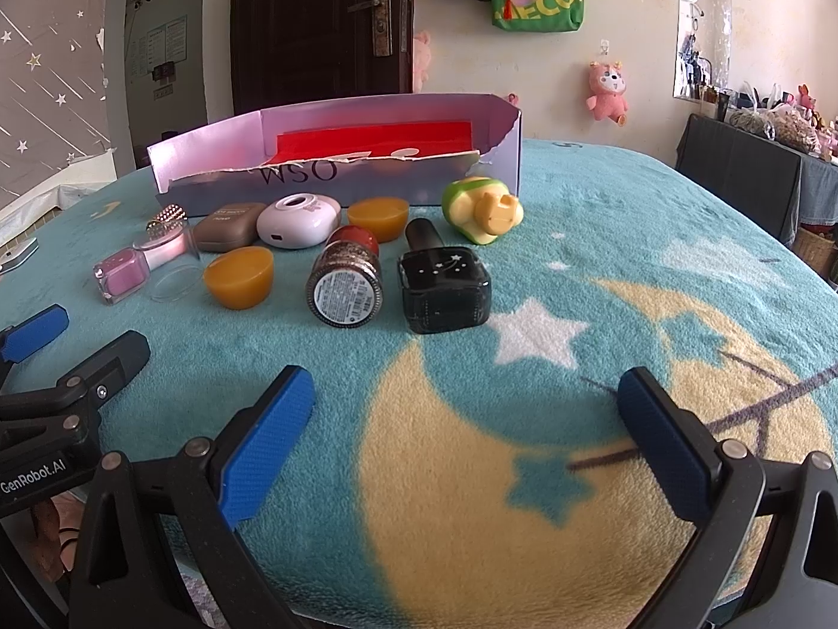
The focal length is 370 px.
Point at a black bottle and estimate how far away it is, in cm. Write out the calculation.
Location: (444, 289)
Edges: (400, 279), (485, 268)
Span in the image = sqrt((485 - 400)^2 + (279 - 268)^2) = 86 px
Physical span: about 3.3 cm
Depth = focal length * physical span / span in the image = 370 * 3.3 / 86 = 14.2 cm
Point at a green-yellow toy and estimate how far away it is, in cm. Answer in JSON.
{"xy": [481, 209], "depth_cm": 18.9}
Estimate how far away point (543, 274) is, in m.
0.175
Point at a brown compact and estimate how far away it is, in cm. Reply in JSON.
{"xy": [229, 226], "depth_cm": 19.0}
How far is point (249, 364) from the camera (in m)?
0.117
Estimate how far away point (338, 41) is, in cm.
93.2
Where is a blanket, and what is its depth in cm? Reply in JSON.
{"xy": [674, 283], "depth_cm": 16.5}
